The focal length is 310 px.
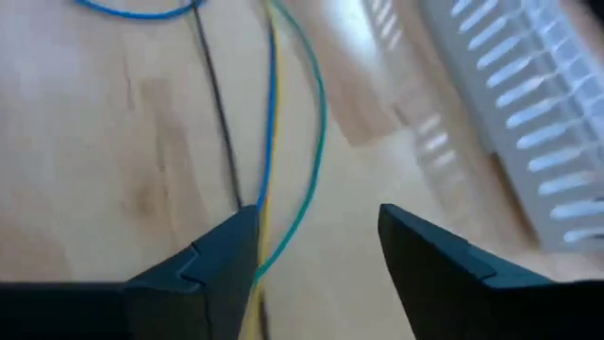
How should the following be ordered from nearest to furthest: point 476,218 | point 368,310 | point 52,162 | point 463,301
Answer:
point 463,301, point 52,162, point 368,310, point 476,218

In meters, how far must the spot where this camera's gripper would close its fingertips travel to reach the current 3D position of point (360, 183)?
0.063

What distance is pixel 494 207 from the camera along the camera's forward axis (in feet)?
0.627

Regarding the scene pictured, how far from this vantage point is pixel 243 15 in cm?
17.9

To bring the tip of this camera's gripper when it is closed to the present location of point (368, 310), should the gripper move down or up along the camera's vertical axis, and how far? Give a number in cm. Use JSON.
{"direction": "down", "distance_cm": 4.8}

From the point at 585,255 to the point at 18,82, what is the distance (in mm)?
334

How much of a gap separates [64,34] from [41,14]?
1.4cm

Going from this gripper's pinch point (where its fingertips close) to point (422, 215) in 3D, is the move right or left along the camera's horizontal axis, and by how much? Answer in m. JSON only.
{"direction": "right", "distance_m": 0.058}

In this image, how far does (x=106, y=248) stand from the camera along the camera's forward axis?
0.398ft

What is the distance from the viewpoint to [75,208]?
0.402 ft

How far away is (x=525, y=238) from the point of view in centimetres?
19.1

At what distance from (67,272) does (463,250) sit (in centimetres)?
13.6

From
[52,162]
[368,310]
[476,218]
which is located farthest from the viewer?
[476,218]

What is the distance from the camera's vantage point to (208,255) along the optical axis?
0.068 meters

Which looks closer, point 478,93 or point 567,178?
point 567,178

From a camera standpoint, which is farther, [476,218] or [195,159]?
[476,218]

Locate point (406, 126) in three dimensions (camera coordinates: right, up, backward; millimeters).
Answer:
(65, 28, -189)

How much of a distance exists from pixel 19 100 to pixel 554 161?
0.860 feet

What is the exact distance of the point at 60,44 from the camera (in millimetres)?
142

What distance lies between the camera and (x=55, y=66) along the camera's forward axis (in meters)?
0.138

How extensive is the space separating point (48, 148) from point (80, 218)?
1.31 inches

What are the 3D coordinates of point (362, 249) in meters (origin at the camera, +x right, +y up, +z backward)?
(0.031, -0.040, -0.155)

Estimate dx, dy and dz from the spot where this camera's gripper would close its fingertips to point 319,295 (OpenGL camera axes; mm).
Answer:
(-2, -39, -32)

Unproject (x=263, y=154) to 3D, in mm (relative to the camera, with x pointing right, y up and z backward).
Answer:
(-19, 8, -155)

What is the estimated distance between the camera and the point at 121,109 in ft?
0.461

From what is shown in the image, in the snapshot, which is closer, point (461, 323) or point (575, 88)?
point (461, 323)

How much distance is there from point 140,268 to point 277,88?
11.0cm
